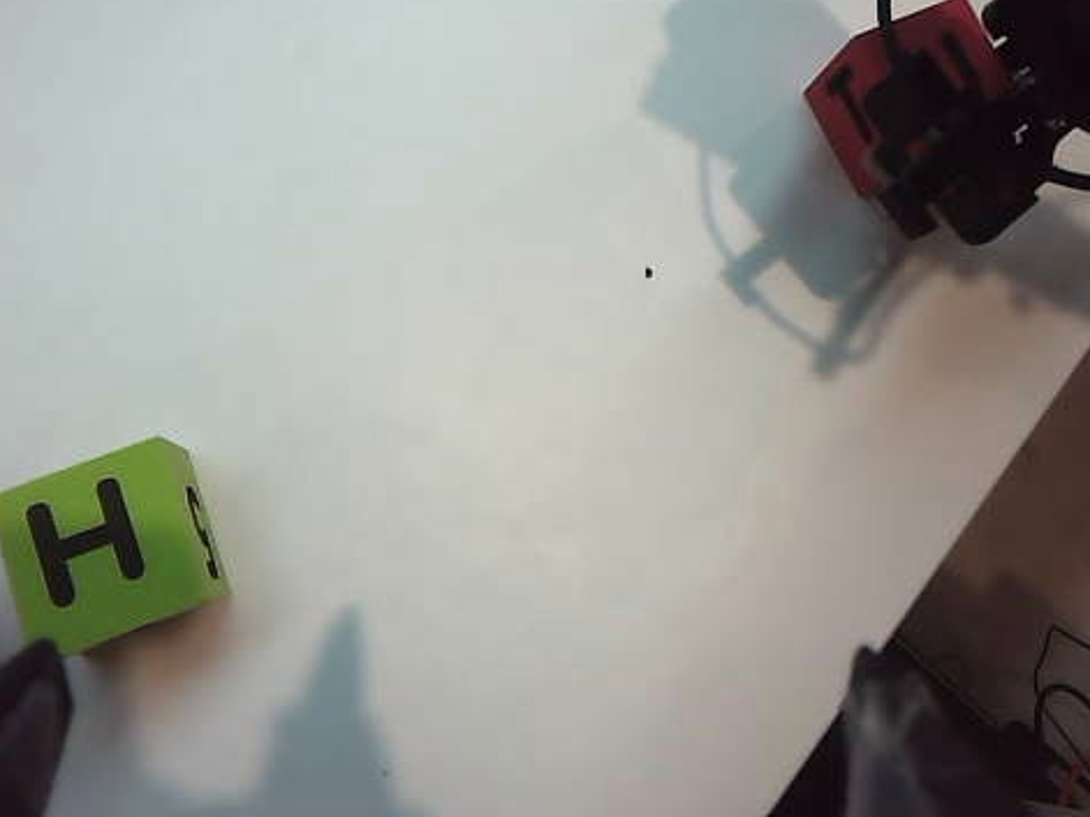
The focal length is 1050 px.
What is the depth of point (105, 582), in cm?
30.7
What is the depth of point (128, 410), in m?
0.369
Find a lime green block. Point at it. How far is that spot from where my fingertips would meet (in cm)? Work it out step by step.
Where the fingertips would meet: pixel (451, 685), depth ≈ 9.5 cm
Lime green block: pixel (105, 538), depth ≈ 31.0 cm
Forward = object depth - fingertip depth = 31.0 - 9.5 = 21.5 cm
Right of the fingertips ≈ -12.3 cm
Down from the fingertips ≈ 4.3 cm
Straight-line distance = sqrt(forward^2 + right^2 + down^2) = sqrt(21.5^2 + (-12.3)^2 + 4.3^2) = 25.1 cm
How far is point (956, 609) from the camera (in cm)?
115.6
